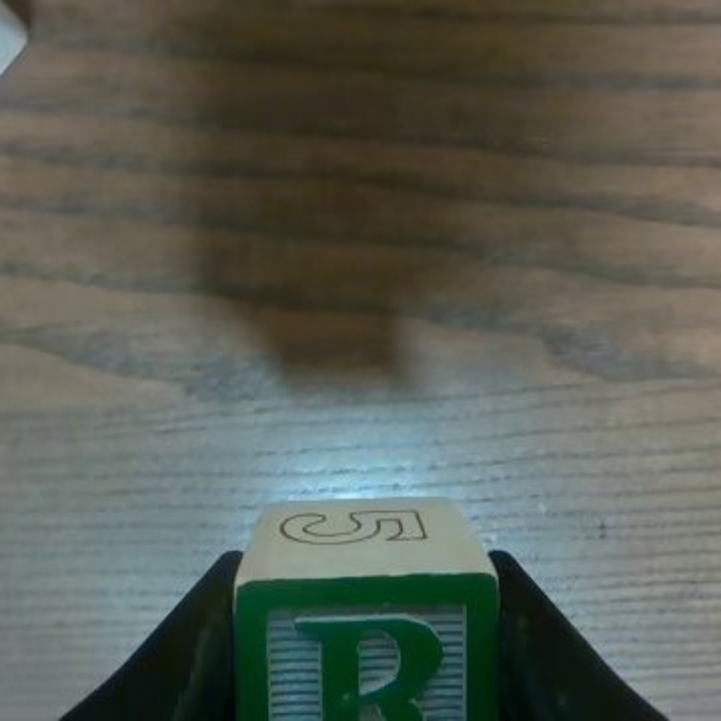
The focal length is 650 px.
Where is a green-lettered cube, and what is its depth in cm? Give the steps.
Position in the image: (365, 581)
Edge pixels: (235, 609), (497, 609)
Size in pixels = 497 − 235 = 262 px
Actual size ≈ 2.9 cm
Depth = focal length × actual size / size in pixels = 650 × 2.9 / 262 = 7.2 cm
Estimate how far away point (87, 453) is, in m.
0.143
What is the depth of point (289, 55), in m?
0.128
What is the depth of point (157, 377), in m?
0.140
